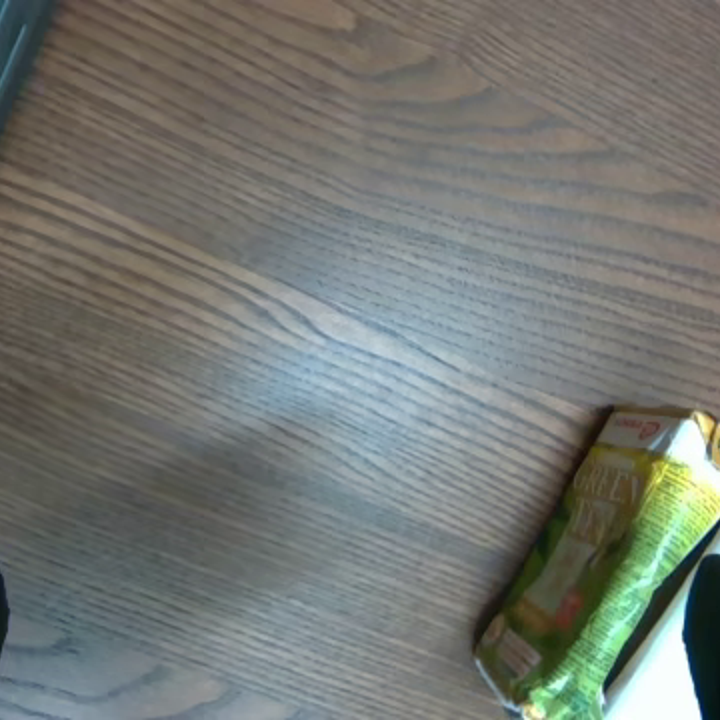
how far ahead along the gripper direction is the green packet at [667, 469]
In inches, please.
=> Still 5.1 inches.
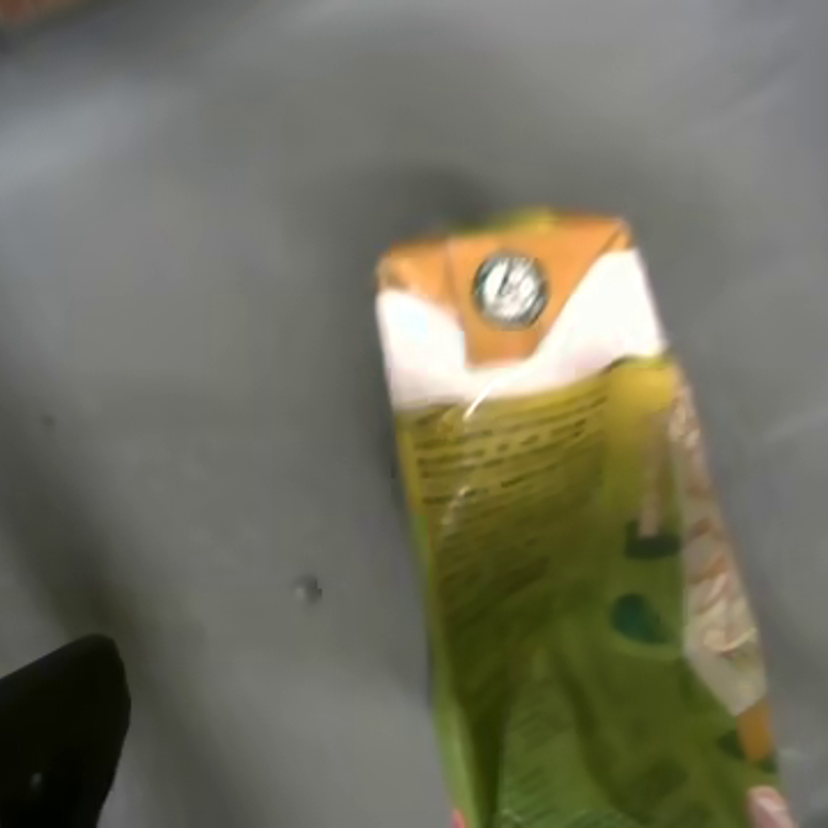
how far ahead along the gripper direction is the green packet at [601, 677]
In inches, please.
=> Still 0.4 inches.
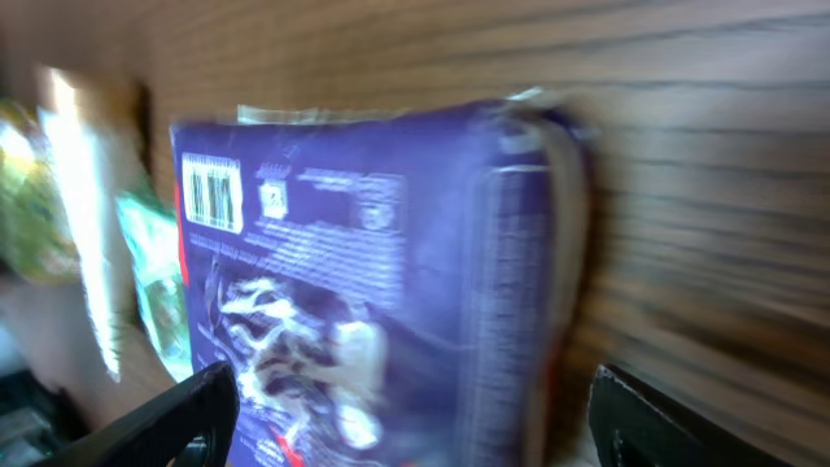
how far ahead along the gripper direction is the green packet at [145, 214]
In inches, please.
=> Still 5.0 inches.
